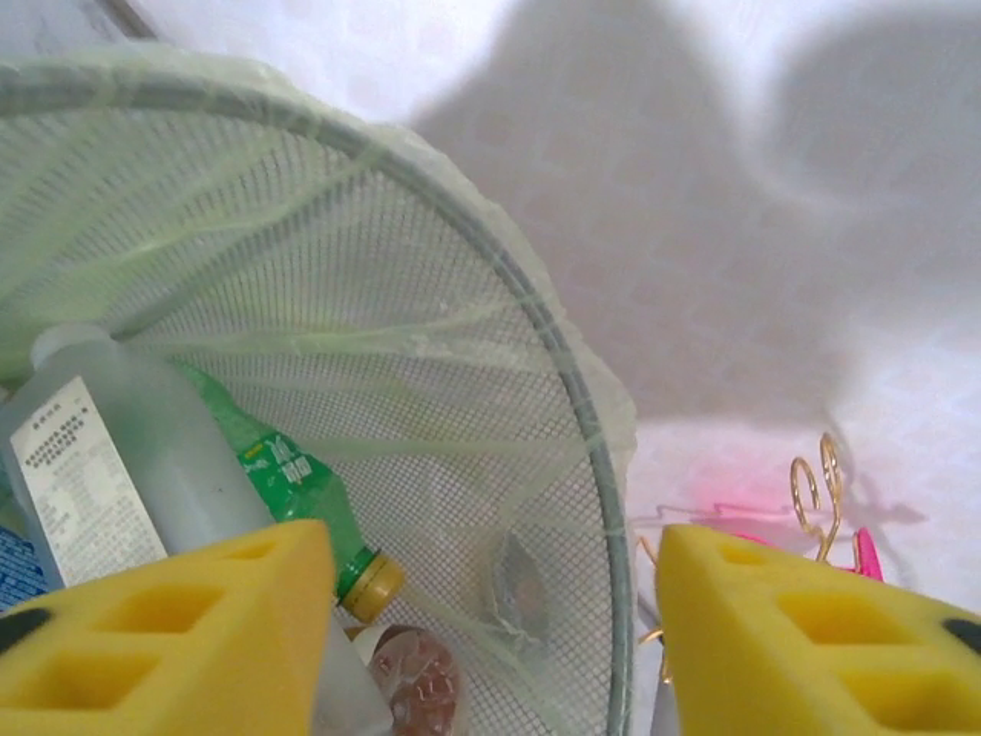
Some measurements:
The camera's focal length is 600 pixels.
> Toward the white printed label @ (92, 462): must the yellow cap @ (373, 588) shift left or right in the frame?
left
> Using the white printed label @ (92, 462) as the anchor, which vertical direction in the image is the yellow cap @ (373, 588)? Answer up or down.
down
